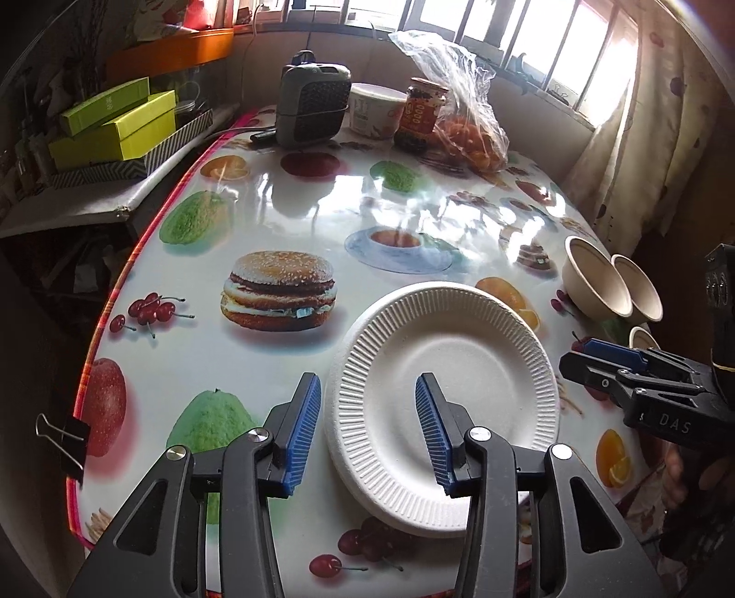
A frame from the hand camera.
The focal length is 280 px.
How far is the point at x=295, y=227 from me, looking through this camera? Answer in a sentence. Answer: It's about 266 millimetres away.
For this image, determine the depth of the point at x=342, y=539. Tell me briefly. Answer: Roughly 127 millimetres.
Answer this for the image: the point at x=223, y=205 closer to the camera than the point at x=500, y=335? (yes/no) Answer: No.
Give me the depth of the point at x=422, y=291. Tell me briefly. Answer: About 195 millimetres.
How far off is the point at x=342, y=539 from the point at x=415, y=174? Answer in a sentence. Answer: That's roughly 430 millimetres.
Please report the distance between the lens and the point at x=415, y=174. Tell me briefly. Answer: Close to 380 millimetres.
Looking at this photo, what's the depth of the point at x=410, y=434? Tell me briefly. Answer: Looks like 164 millimetres.
